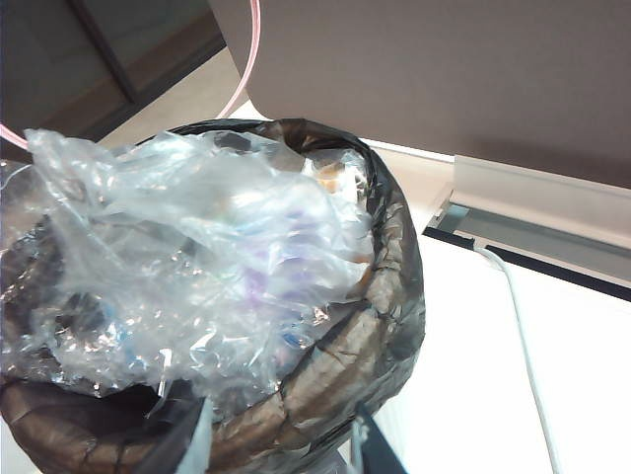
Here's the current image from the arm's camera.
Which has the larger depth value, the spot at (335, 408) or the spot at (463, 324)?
the spot at (463, 324)

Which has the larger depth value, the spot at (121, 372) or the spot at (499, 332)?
the spot at (499, 332)

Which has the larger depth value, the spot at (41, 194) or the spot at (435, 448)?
the spot at (435, 448)

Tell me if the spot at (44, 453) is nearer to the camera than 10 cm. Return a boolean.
false

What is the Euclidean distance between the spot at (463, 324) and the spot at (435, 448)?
13 cm

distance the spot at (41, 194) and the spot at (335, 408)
16 cm

